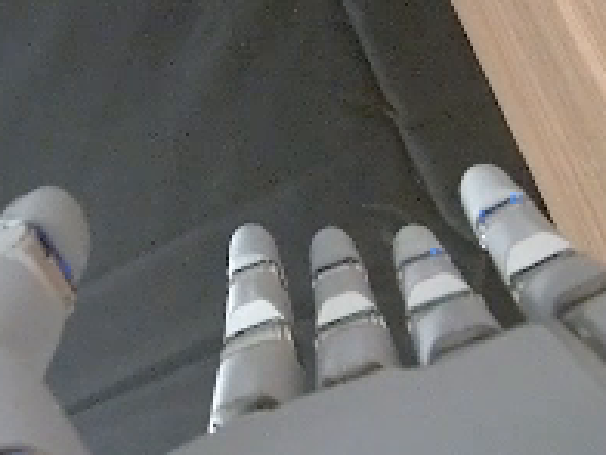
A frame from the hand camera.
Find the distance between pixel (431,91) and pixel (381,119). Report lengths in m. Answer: 0.046 m
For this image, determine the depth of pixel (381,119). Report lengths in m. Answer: It's 0.566 m away.
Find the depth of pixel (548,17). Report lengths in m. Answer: About 0.410 m.
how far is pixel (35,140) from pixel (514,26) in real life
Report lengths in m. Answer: Estimated: 0.431 m.
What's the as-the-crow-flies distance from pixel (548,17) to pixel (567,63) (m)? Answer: Around 0.028 m, point to point.
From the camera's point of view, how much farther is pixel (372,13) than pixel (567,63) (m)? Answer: Roughly 0.192 m.
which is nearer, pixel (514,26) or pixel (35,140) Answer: That's pixel (514,26).
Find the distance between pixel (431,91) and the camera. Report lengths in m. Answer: 0.568 m, roughly.
